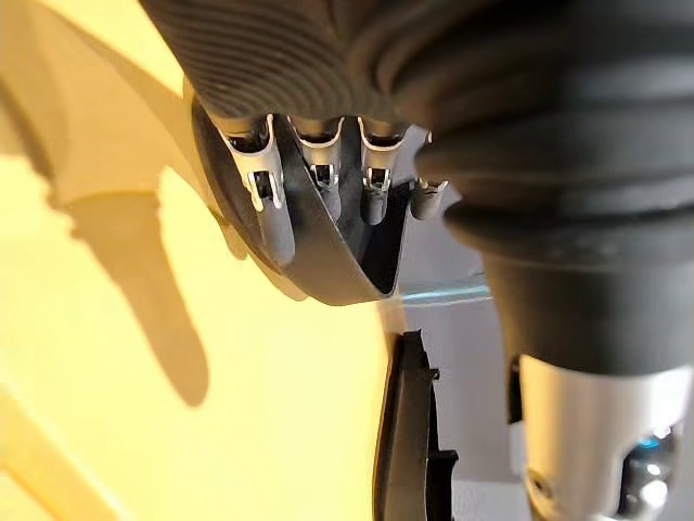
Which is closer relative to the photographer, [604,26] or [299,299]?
[604,26]

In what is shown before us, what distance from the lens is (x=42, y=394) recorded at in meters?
0.067

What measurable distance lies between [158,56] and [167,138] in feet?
0.089

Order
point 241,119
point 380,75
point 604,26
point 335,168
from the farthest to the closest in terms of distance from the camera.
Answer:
1. point 335,168
2. point 241,119
3. point 380,75
4. point 604,26

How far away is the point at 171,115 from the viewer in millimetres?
109

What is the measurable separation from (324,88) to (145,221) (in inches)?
2.50

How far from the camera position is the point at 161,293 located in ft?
0.316

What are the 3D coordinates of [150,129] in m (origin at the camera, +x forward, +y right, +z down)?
(0.100, -0.062, -0.043)

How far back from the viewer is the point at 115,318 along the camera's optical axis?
83mm

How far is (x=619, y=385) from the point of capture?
0.172 feet

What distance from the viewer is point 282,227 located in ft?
0.462

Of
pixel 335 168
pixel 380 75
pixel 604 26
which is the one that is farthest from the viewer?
pixel 335 168

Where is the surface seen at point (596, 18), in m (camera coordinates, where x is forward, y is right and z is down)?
(0.040, 0.030, -0.031)

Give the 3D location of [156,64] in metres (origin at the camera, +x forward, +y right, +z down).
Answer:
(0.105, -0.064, -0.066)

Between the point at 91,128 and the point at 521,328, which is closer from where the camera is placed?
the point at 521,328

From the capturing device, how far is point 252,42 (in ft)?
0.200

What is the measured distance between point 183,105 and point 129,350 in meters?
0.084

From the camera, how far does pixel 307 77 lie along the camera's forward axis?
0.069 m

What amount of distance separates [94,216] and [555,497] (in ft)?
0.395

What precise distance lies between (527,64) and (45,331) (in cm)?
10.0

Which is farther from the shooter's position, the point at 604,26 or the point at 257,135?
the point at 257,135

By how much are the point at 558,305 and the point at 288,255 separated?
0.121 metres

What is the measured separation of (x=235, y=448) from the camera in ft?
0.397
